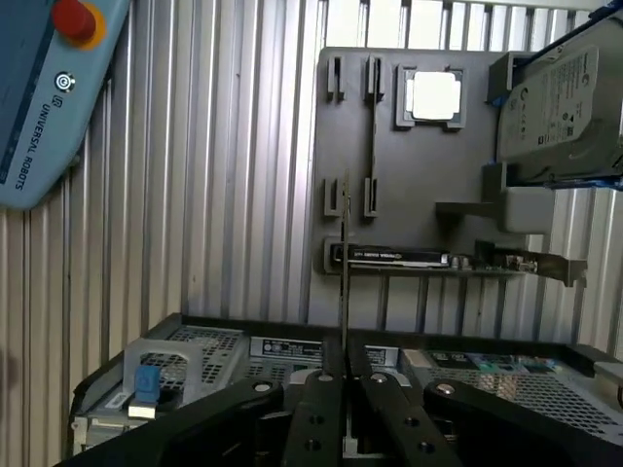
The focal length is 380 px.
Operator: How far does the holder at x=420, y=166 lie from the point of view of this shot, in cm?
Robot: 36.5 centimeters
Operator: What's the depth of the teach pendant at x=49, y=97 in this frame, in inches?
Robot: 12.8 inches
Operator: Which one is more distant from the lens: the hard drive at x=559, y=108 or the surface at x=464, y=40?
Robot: the surface at x=464, y=40
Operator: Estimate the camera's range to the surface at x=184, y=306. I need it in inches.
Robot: 15.0 inches
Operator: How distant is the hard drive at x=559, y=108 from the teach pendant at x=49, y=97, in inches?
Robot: 16.0 inches
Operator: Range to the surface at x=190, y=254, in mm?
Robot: 376 millimeters
